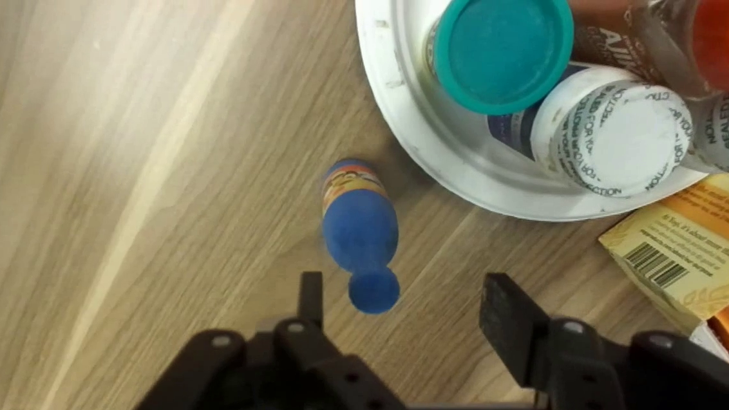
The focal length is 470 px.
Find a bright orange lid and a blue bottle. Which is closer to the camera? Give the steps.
Bright orange lid: pixel (710, 33), depth ≈ 13.4 cm
Blue bottle: pixel (358, 210), depth ≈ 18.8 cm
Compare the depths: 13.4 < 18.8
Closer: bright orange lid
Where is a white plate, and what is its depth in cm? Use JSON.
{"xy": [441, 132], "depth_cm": 22.6}
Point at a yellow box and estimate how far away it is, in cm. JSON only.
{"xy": [667, 243], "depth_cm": 23.1}
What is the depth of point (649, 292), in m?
0.253
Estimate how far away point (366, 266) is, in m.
0.160
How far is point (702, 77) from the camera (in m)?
0.144
